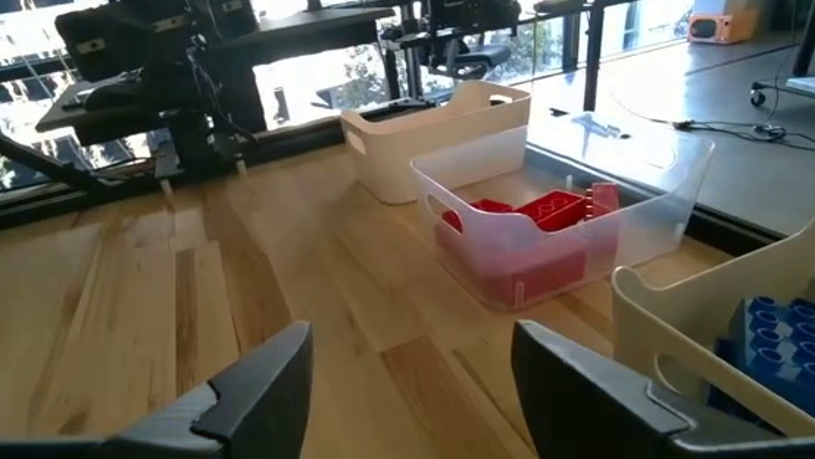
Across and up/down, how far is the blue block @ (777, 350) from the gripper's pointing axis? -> Right by 17.3 cm, down by 5.9 cm
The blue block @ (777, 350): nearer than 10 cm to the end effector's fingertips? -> Nope
